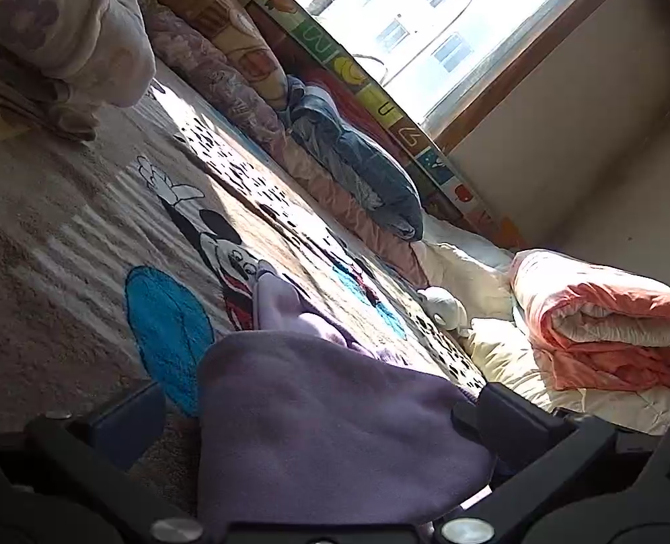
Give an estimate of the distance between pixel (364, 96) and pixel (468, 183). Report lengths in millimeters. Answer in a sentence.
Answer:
That's roughly 591 millimeters.
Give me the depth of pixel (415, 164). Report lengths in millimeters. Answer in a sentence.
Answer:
It's about 1898 millimeters away.
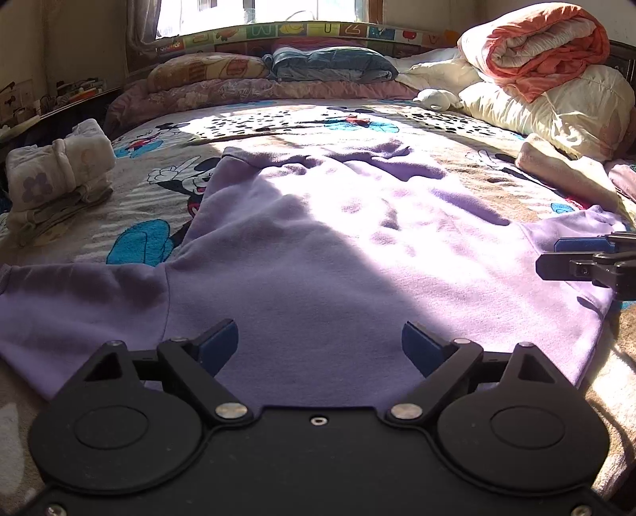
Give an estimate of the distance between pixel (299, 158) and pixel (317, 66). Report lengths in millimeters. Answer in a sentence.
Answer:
That's roughly 959 millimeters.
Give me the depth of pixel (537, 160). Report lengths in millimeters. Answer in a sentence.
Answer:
It's about 441 millimeters away.
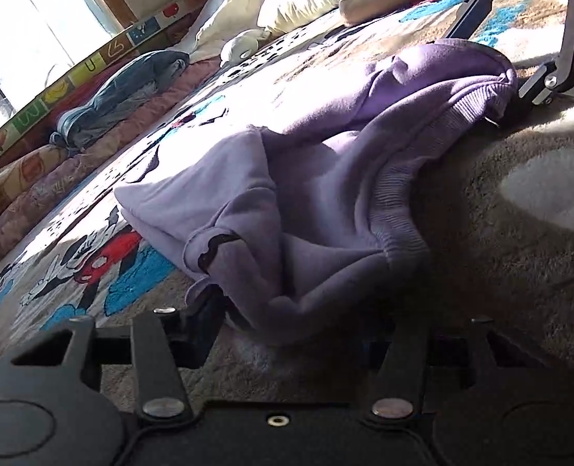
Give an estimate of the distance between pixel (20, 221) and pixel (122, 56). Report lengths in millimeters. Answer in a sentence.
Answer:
That's roughly 930 millimeters.
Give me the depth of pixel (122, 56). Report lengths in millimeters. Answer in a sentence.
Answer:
It's about 1563 millimeters away.
